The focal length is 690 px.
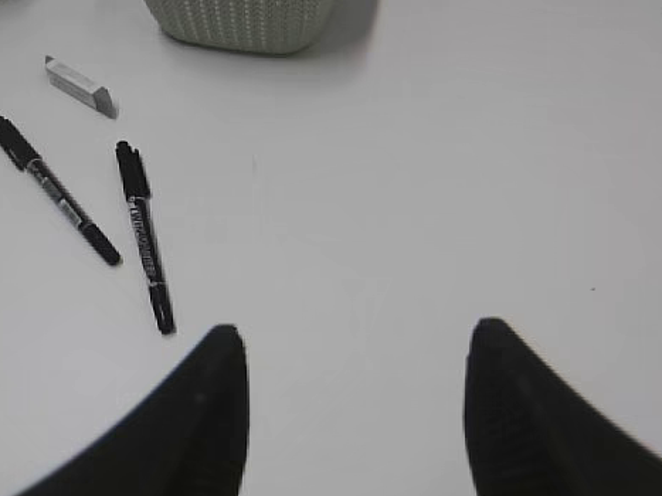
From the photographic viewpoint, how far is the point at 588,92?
0.499 metres

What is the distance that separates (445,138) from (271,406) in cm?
21.9

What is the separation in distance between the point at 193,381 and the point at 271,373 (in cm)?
27.0

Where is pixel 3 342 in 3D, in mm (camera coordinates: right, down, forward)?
(-166, 48, 368)

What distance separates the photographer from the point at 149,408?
3.60 inches

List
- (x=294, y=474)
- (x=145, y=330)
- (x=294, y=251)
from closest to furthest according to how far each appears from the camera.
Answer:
(x=294, y=474)
(x=145, y=330)
(x=294, y=251)

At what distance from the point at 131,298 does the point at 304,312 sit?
9.4 cm

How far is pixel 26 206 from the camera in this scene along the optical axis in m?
0.420

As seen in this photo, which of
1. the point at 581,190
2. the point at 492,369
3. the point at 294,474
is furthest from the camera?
the point at 581,190

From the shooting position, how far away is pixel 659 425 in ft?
1.161

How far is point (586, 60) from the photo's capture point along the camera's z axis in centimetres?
51.9

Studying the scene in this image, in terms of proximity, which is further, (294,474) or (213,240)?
(213,240)

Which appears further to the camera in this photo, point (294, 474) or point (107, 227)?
point (107, 227)

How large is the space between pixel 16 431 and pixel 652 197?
389mm

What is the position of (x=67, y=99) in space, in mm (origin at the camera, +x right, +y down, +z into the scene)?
(-174, -99, 472)

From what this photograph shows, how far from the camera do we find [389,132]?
18.41 inches

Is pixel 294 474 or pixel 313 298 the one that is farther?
pixel 313 298

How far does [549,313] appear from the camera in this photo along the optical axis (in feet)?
1.278

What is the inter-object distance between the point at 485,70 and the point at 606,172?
0.392 ft

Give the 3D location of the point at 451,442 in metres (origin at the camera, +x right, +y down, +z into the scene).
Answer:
(0.060, 0.096, 0.345)

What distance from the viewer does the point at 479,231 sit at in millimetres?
421

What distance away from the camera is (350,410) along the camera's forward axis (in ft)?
1.157

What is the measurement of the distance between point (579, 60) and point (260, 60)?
0.240 m
